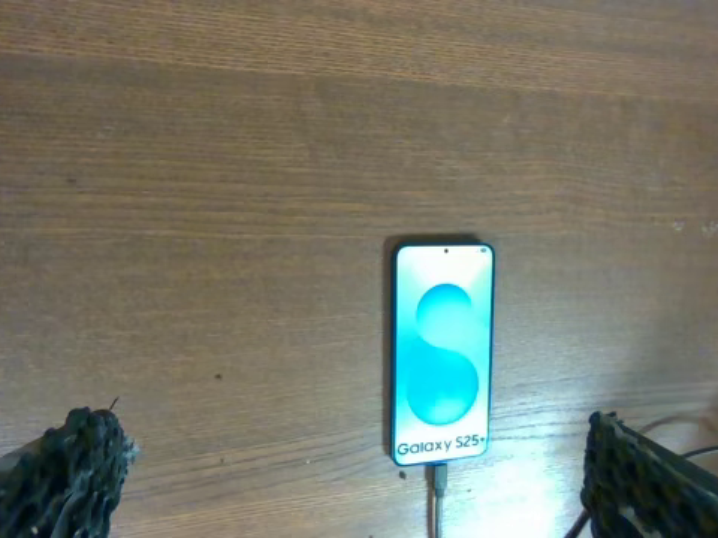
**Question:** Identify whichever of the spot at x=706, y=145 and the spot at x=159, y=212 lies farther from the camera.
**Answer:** the spot at x=706, y=145

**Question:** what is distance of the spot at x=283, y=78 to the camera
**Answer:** 306 millimeters

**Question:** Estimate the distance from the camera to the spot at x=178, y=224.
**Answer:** 297 millimeters

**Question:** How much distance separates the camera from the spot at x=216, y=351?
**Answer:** 309 millimeters

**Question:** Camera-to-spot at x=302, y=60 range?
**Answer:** 309 millimeters

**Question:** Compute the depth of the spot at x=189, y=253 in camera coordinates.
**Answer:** 300 millimeters

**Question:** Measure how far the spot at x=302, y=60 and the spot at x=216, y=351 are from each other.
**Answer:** 193 millimeters

